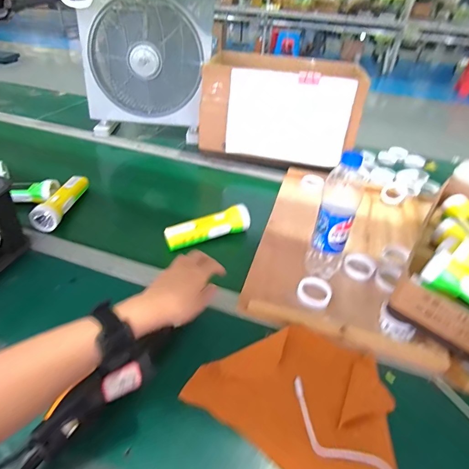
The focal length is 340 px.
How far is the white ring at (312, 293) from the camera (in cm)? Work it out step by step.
Opposite edges: (296, 293), (332, 293)
Real size: about 6.0 cm
Apparent size = 332 - 296 = 36 px
Depth = focal length * real size / apparent size = 340 * 6.0 / 36 = 56.7 cm
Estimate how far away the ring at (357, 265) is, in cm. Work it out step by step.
Opposite edges: (342, 266), (376, 266)
Real size: about 6.3 cm
Apparent size = 376 - 342 = 34 px
Depth = focal length * real size / apparent size = 340 * 6.3 / 34 = 63.0 cm
